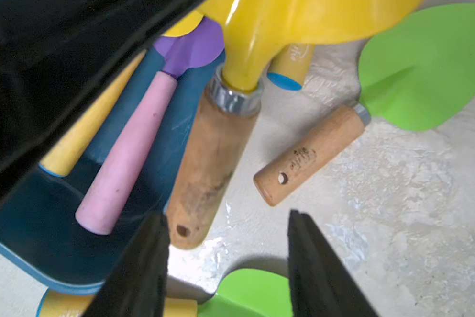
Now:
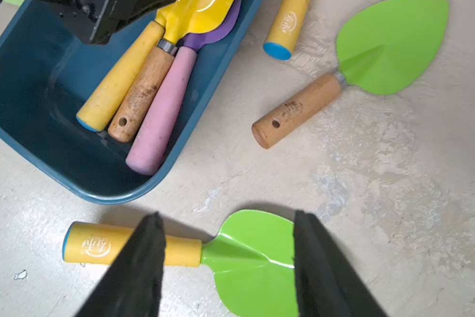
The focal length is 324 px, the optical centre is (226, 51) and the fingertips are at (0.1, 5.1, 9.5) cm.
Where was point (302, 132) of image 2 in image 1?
[314, 176]
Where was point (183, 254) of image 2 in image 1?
out of view
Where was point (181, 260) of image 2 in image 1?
out of view
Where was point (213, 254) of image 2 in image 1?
out of view
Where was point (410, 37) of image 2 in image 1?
[453, 57]
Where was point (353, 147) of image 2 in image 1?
[376, 192]
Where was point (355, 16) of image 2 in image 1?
[383, 30]
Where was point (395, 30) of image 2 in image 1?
[433, 49]
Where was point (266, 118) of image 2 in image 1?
[271, 169]
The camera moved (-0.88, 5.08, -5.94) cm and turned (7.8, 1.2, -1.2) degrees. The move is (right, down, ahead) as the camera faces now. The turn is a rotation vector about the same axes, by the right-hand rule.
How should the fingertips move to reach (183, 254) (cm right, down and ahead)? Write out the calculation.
Same point in image 1: out of view, so can't triangulate
Depth by eye ≈ 25.2 cm
Right of the camera ≈ -3.3 cm
Down from the camera ≈ 14.8 cm
From the fingertips = (right, down, depth) - fingertips = (-3.3, 14.8, 25.2) - (0.1, 5.1, 9.5) = (-3.4, 9.7, 15.7) cm
Between the fingers? no
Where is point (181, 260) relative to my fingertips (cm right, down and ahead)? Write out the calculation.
Same point in image 1: out of view, so can't triangulate
Depth by eye ≈ 25.2 cm
Right of the camera ≈ -3.5 cm
Down from the camera ≈ 15.2 cm
From the fingertips = (right, down, depth) - fingertips = (-3.5, 15.2, 25.2) - (0.1, 5.1, 9.5) = (-3.6, 10.1, 15.7) cm
Between the fingers? no
